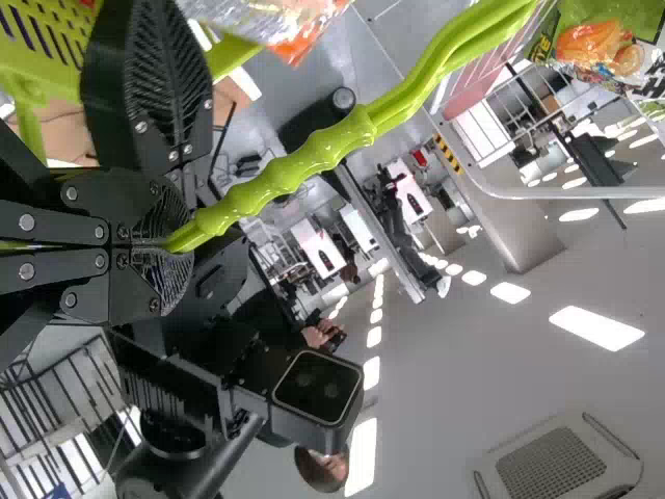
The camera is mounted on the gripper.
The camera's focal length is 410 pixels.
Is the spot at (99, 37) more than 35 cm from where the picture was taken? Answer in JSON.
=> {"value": false}
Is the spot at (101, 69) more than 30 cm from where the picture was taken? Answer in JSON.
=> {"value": false}
